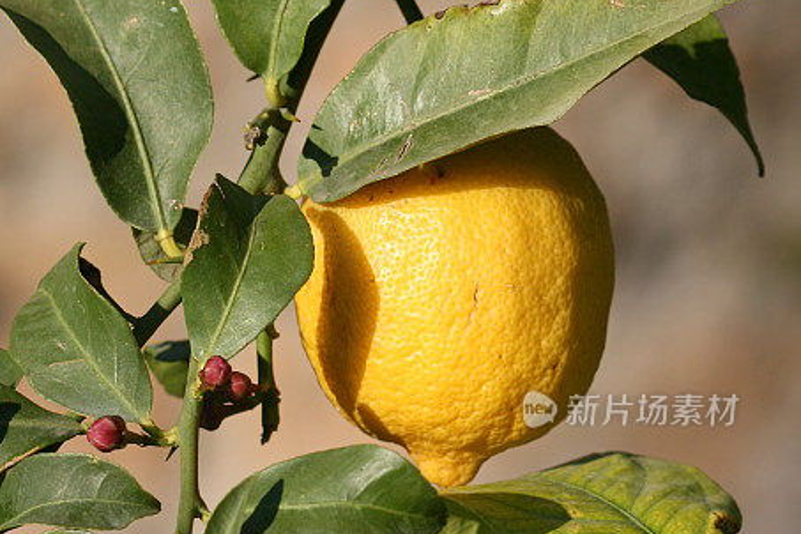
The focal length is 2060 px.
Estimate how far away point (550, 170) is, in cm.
42.8
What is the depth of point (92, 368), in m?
0.414
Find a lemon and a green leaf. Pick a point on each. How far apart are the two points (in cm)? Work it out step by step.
Lemon: pixel (460, 299), depth ≈ 41.9 cm
Green leaf: pixel (488, 73), depth ≈ 39.7 cm
Gap across the image ≈ 4.3 cm
Depth gap = 41.9 − 39.7 = 2.2 cm
Distance = √(gap across the image² + depth gap²) = √(4.3² + 2.2²) = 4.8 cm
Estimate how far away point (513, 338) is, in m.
0.425
